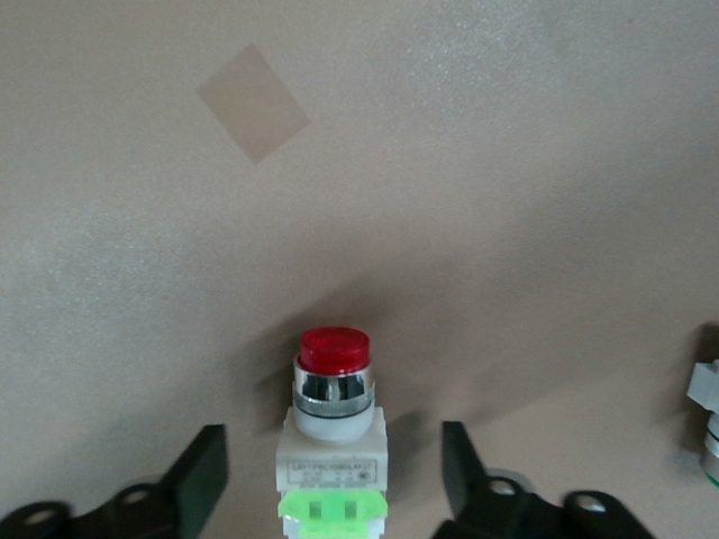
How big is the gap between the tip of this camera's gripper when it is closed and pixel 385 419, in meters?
0.02

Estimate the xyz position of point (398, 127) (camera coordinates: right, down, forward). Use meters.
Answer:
(0.012, -0.048, 0.143)

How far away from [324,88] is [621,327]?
0.14 m

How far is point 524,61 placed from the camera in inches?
5.47

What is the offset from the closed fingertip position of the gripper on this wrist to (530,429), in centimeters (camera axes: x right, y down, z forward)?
(7.7, -0.1, 0.7)

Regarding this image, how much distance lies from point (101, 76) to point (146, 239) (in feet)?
0.17

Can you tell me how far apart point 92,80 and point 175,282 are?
69 millimetres

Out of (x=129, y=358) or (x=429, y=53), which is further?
(x=129, y=358)

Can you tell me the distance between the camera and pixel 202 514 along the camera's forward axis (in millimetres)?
132

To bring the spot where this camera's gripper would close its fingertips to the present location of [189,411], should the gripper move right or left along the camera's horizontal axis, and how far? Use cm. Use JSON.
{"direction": "left", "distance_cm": 5.6}

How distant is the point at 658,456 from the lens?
17.6 centimetres

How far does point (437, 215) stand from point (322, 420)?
0.256 ft

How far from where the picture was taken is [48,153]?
0.462 ft

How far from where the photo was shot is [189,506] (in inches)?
4.76

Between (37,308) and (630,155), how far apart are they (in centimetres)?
21.3

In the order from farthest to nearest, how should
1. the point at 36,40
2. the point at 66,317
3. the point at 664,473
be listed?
the point at 664,473 → the point at 66,317 → the point at 36,40

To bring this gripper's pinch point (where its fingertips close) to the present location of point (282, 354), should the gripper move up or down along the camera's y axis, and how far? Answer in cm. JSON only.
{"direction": "up", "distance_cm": 3.3}

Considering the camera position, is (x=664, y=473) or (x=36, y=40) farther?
(x=664, y=473)

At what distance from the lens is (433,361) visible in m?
0.16

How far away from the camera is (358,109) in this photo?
0.462 ft

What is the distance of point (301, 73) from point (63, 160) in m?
0.08

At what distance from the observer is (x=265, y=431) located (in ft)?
0.55

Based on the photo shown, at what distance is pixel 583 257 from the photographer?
0.15m

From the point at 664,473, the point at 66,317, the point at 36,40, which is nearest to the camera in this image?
the point at 36,40

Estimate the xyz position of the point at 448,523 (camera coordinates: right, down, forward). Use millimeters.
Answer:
(18, 52, 89)

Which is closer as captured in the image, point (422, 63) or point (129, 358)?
point (422, 63)

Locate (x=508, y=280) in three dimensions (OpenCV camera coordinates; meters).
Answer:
(0.052, 0.002, 0.156)
